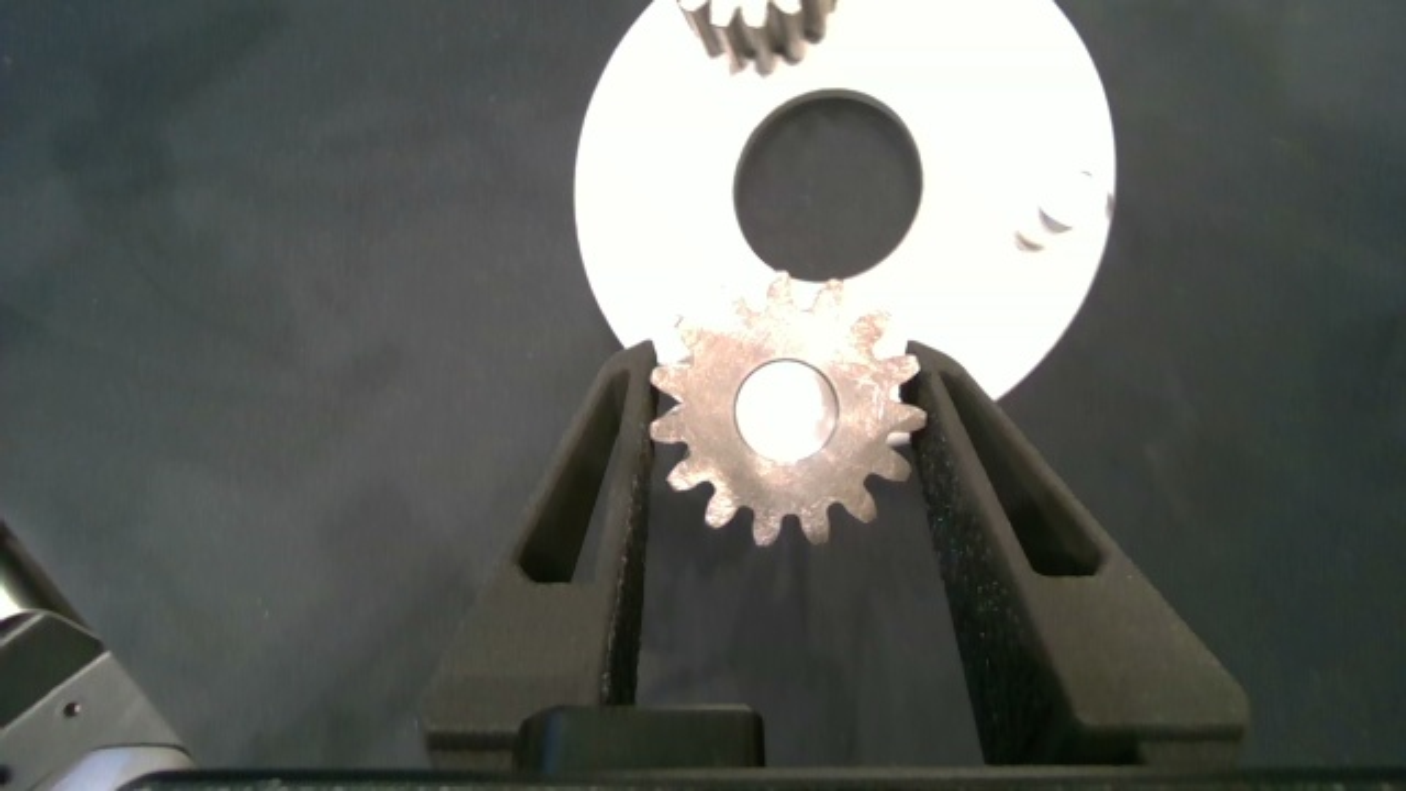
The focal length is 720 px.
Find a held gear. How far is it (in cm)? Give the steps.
Position in the image: (785, 436)
Opposite edges: (670, 475), (908, 356)
Size in the image = √((908 − 670)² + (475 − 356)²) = 266 px
Actual size ≈ 4.0 cm
Distance = focal length × actual size / size in the image = 720 × 4.0 / 266 = 10.8 cm
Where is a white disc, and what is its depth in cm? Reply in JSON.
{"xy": [657, 198], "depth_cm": 19.3}
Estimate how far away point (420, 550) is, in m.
0.22
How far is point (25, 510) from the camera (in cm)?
25.0
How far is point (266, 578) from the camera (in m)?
0.23
